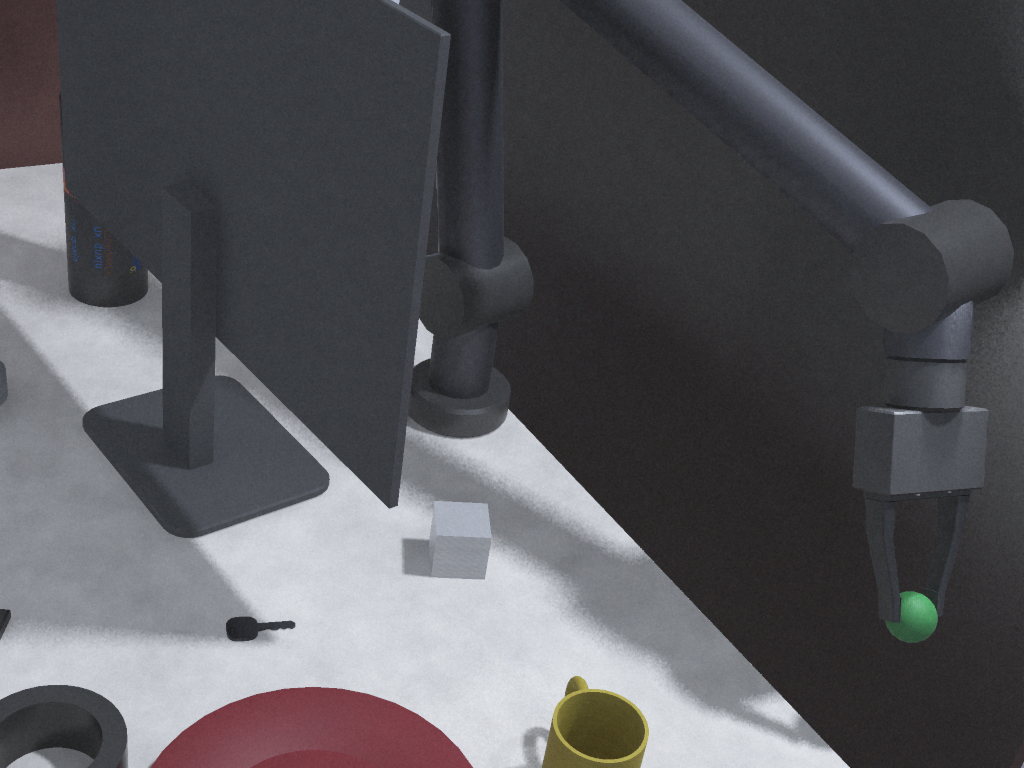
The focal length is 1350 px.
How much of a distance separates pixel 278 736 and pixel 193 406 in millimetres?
348

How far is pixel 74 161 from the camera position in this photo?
1382mm

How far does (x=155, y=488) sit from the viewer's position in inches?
49.09

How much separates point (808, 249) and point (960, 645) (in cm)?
40.5

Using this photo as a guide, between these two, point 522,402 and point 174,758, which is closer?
point 174,758

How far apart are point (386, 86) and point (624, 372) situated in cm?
79.8

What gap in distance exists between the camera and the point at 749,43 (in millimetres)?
1354

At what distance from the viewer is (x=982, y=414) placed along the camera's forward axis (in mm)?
1049

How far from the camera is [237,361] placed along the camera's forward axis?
146.1cm

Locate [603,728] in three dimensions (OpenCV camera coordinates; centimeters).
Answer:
(7.0, 26.2, 102.7)

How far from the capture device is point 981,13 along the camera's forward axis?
111.2 centimetres

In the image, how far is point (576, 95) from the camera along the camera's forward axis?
1626 mm

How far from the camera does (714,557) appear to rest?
5.122 feet

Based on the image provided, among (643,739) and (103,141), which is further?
(103,141)

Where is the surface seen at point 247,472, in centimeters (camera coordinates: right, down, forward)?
(-25.2, 8.4, 128.5)

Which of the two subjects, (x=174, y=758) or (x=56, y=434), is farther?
(x=56, y=434)

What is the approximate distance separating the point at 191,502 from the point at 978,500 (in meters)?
0.713
